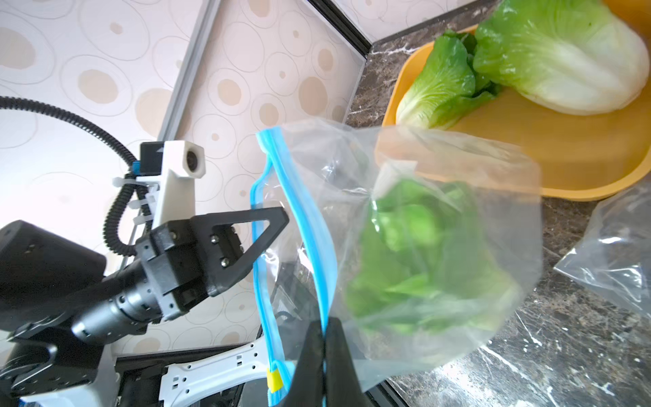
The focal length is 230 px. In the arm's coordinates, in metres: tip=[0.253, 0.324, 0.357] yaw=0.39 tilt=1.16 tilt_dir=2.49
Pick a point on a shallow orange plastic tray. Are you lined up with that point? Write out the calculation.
Shallow orange plastic tray: pixel (591, 153)
Spot straight below the gripper: (369, 330)
Gap right in the picture ≈ 0.121 m
Gap up in the picture ≈ 0.184 m
Picture right, in the arm's axes = (cos(yaw), sin(yaw)) = (cos(0.39), sin(0.39)) = (0.925, 0.380)
Picture up, in the arm's axes = (-sin(yaw), cos(yaw)) = (-0.380, 0.925)
Move = gap right * picture right + gap up * picture up = 0.121 * (0.925, 0.380) + 0.184 * (-0.380, 0.925) = (0.042, 0.216) m
Target = tip + move = (0.253, 0.324) + (0.042, 0.216) = (0.295, 0.540) m
Distance to move = sqrt(0.042^2 + 0.216^2) = 0.220 m
Lined up (within 0.02 m)? 0.220 >= 0.02, so no
